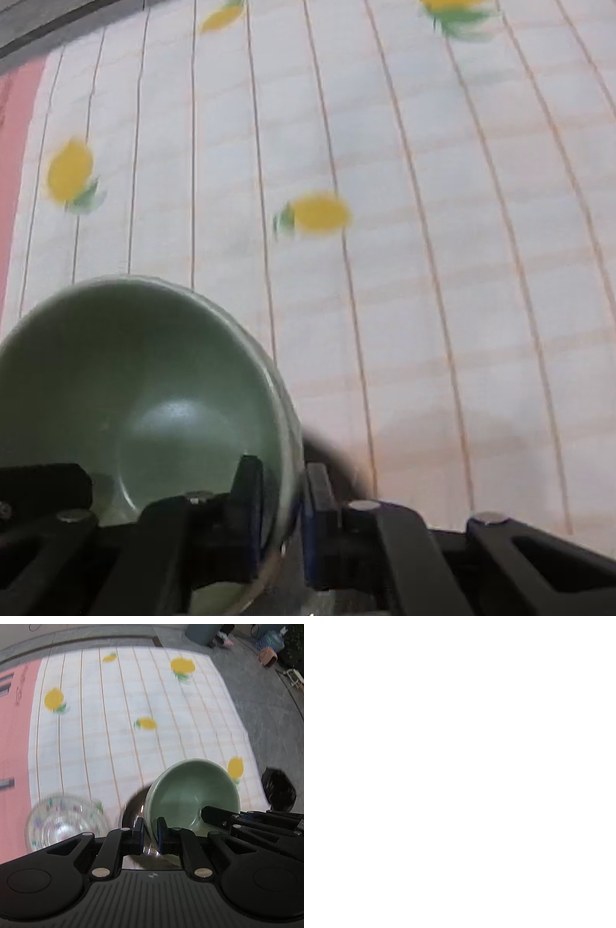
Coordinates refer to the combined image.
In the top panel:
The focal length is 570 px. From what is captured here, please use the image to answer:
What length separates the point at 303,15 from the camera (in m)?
0.439

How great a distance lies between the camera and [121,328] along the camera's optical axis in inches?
5.97

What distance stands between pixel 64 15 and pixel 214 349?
1.460 m

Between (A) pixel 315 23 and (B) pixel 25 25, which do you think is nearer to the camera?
(A) pixel 315 23

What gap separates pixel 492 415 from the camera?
0.299 m

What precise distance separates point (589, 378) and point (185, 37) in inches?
16.44

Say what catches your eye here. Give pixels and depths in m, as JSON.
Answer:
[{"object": "tabletop", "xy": [525, 282], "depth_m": 0.319}]

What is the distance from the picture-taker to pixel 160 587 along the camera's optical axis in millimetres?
66

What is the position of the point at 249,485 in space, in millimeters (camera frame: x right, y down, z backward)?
(-12, 36, -114)

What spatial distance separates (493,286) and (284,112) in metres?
0.196

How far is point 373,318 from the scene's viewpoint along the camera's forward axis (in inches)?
13.20

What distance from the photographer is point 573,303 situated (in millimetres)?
307

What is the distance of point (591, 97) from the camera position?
0.349 meters

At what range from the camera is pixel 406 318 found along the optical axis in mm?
330

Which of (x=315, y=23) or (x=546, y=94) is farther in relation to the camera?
(x=315, y=23)

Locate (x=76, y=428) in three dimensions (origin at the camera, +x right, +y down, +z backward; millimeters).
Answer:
(-68, 35, -160)

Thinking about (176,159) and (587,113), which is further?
(176,159)

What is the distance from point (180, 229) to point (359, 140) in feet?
0.449
